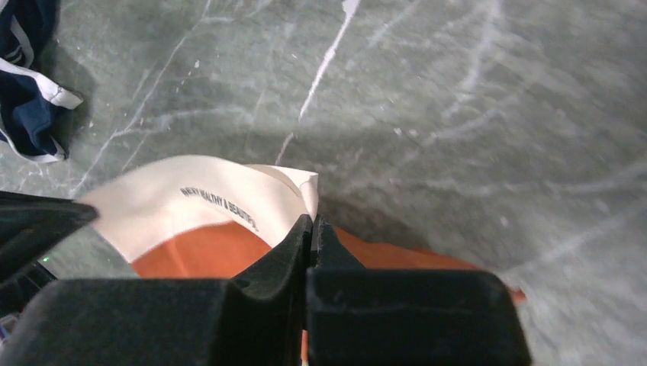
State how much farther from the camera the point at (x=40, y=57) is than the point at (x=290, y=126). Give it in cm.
Around 7.4 cm.
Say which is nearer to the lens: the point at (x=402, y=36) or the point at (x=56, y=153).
The point at (x=402, y=36).
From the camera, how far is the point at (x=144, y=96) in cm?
Around 29.7 cm.
